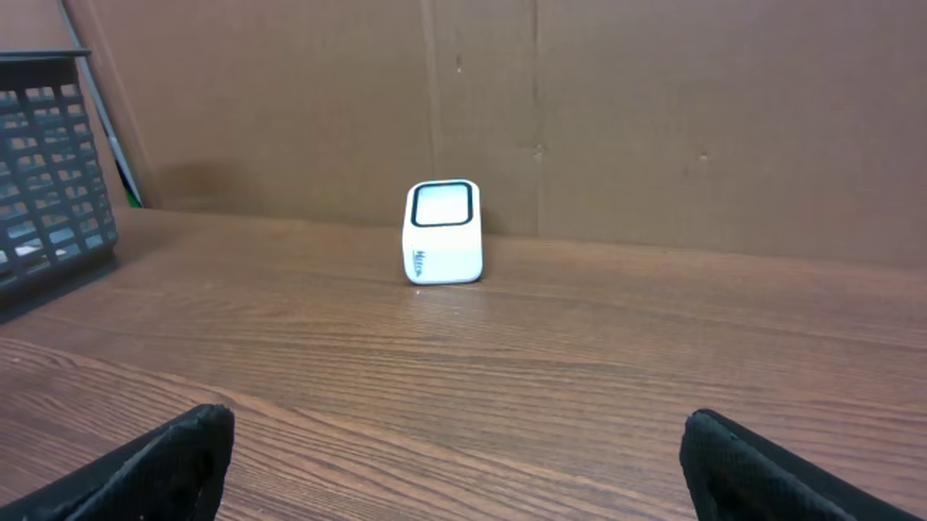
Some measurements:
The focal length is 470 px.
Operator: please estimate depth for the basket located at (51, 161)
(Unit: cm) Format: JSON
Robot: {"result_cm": 54.9}
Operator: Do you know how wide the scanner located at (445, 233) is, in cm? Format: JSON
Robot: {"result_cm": 9.2}
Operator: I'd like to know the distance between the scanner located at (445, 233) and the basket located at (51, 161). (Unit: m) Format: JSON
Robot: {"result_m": 0.475}
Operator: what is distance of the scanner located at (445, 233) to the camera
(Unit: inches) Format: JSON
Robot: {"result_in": 20.7}
